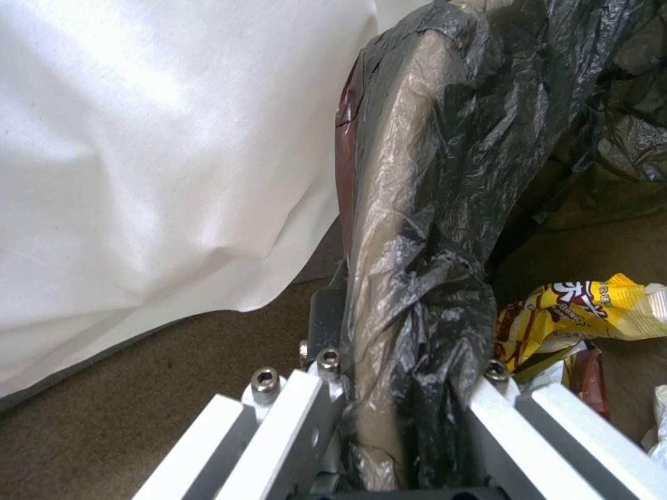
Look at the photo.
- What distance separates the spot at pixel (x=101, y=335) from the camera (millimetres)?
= 251
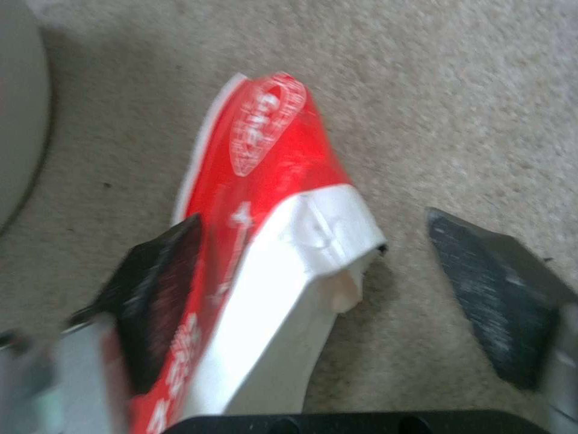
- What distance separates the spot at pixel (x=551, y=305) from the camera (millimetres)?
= 74
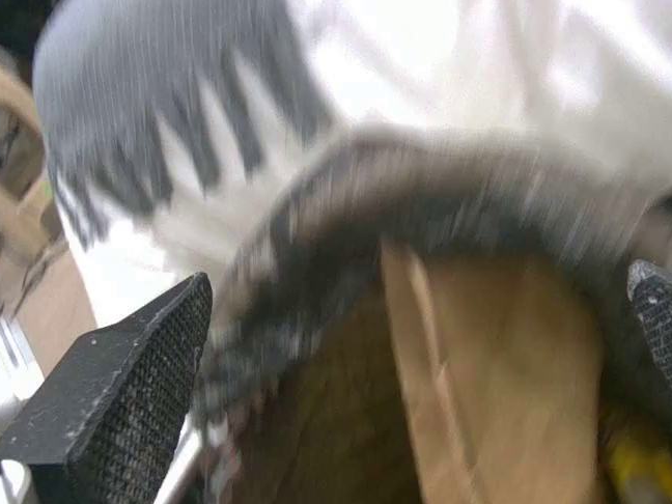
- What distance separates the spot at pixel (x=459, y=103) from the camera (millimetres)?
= 378
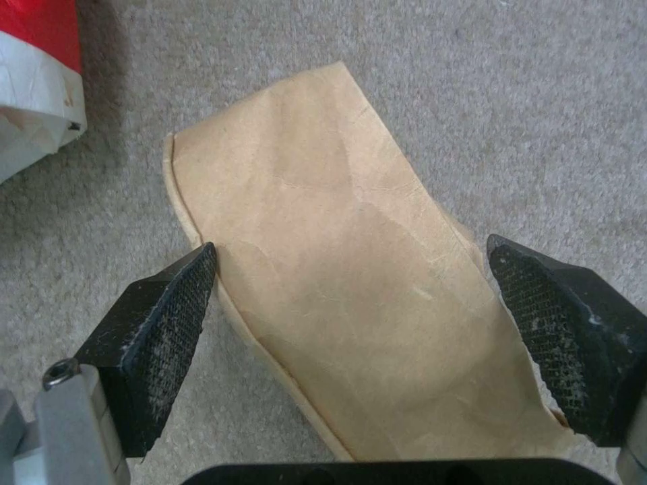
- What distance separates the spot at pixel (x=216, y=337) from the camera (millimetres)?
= 165
